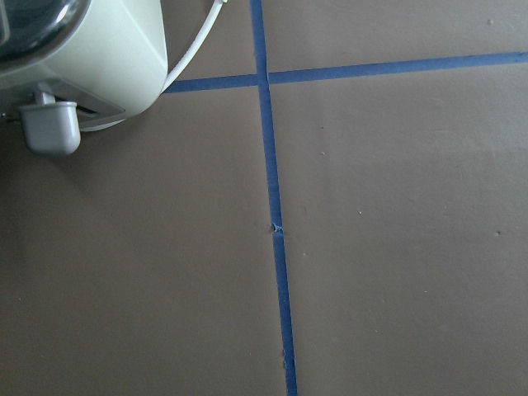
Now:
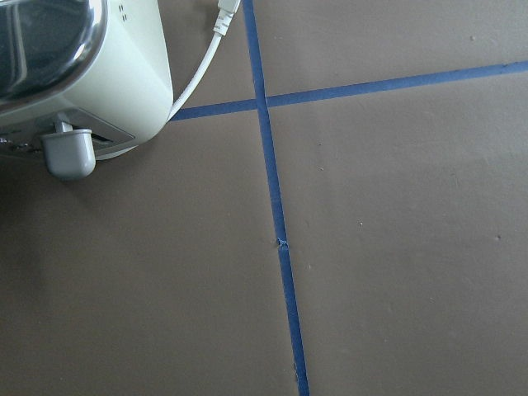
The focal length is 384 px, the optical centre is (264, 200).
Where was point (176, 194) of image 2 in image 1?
[168, 172]
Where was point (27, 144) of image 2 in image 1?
[5, 114]
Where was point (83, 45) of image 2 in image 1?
[67, 6]
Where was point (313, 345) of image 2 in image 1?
[303, 333]
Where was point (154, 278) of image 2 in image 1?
[142, 259]
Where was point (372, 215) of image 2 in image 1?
[372, 204]
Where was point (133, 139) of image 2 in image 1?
[122, 112]
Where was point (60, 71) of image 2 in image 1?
[41, 35]
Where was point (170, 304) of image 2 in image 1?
[158, 286]
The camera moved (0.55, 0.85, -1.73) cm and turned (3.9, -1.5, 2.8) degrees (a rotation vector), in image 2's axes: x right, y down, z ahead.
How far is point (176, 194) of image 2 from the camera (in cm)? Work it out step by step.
Match in image 1: (168, 172)
Lens distortion: small
Without the rotation = (168, 172) rotated by (-3.9, 1.5, -2.8) degrees = (178, 203)
Parallax in y = 203 - 194 = 9 px, too small to triangulate
Estimated depth: about 36.3 cm
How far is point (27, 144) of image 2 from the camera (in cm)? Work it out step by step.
Match in image 1: (5, 114)
Lens distortion: small
Without the rotation = (5, 114) rotated by (-3.9, 1.5, -2.8) degrees = (19, 154)
Parallax in y = 154 - 144 = 10 px
Pixels from centre = 154 - 200 = -46 px
Depth = (focal length * move down - pixels from centre * move ahead) / parallax = (384 * 0.85 - (-46) * (-1.73)) / 10 = (326.4 - 79.58) / 10 = 246.82 / 10 = 24.7 cm
